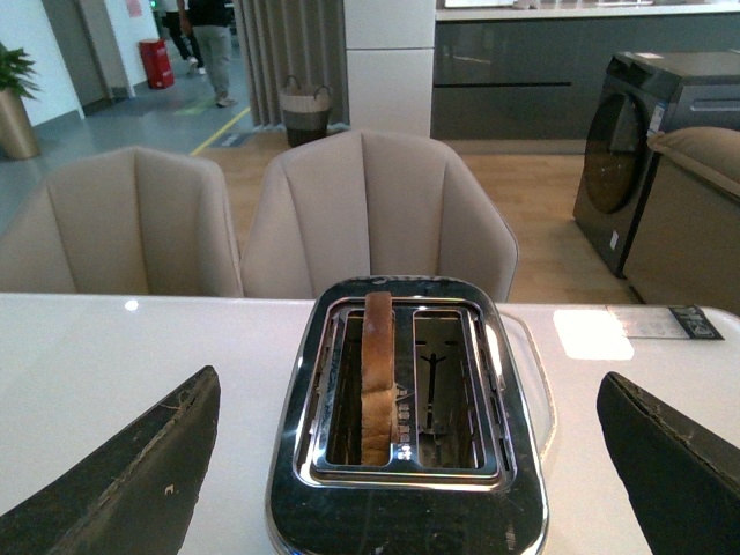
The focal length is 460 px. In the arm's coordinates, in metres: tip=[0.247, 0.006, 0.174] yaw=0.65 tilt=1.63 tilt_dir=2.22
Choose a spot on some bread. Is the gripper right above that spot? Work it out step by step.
Bread: at (378, 376)
Spot straight below the gripper: below the image
Offset right in the image: about -0.007 m
Offset up in the image: about 0.145 m
Image right, in the arm's axes = (cos(yaw), sin(yaw)) = (cos(0.65), sin(0.65)) = (0.796, 0.605)
Image up, in the arm's axes = (-sin(yaw), cos(yaw)) = (-0.605, 0.796)
Move = offset right * image right + offset up * image up = -0.007 * (0.796, 0.605) + 0.145 * (-0.605, 0.796) = (-0.093, 0.111) m
New position = tip + move = (0.247, 0.006) + (-0.093, 0.111) = (0.154, 0.117) m
Length of the move = sqrt((-0.093)^2 + 0.111^2) = 0.145 m
Lined up (within 0.02 m)? 0.145 >= 0.02, so no
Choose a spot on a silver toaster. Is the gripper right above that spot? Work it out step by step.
Silver toaster: at (405, 457)
Spot straight below the gripper: below the image
Offset right in the image: about 0.007 m
Offset up in the image: about 0.104 m
Image right, in the arm's axes = (cos(yaw), sin(yaw)) = (cos(0.65), sin(0.65)) = (0.796, 0.605)
Image up, in the arm's axes = (-sin(yaw), cos(yaw)) = (-0.605, 0.796)
Move = offset right * image right + offset up * image up = 0.007 * (0.796, 0.605) + 0.104 * (-0.605, 0.796) = (-0.057, 0.087) m
New position = tip + move = (0.247, 0.006) + (-0.057, 0.087) = (0.190, 0.093) m
Length of the move = sqrt((-0.057)^2 + 0.087^2) = 0.104 m
Lined up (within 0.02 m)? 0.104 >= 0.02, so no
